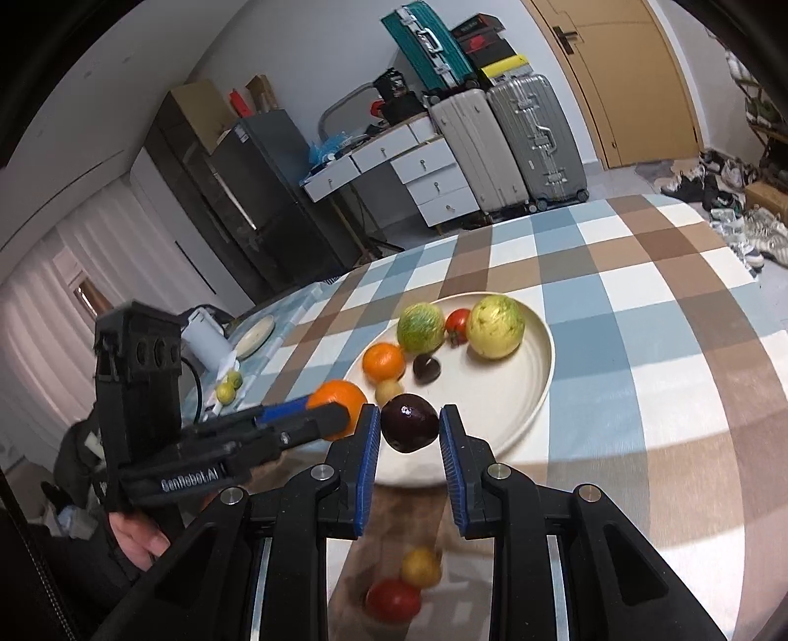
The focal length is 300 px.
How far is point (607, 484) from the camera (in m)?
0.135
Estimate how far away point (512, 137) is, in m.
1.235
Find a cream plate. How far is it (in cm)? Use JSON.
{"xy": [499, 397], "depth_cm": 22.2}
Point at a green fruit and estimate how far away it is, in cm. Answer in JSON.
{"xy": [419, 328], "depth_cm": 28.1}
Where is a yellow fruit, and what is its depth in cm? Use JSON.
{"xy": [419, 570], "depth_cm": 13.3}
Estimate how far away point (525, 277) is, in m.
0.322
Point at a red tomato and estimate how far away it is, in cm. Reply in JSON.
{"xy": [455, 323], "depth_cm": 27.8}
